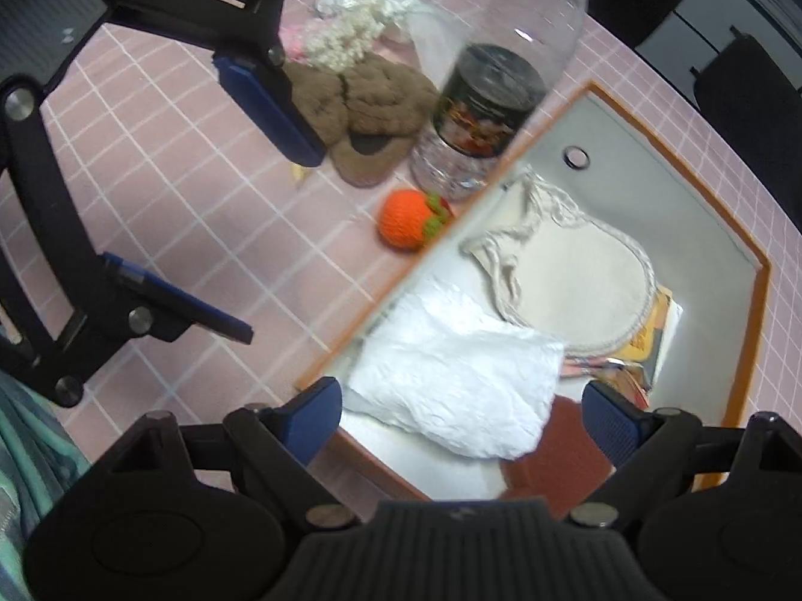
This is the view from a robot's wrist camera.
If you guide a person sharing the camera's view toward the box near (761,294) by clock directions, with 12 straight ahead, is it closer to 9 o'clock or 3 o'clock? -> 3 o'clock
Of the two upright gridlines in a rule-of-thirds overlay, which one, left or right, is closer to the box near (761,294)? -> right
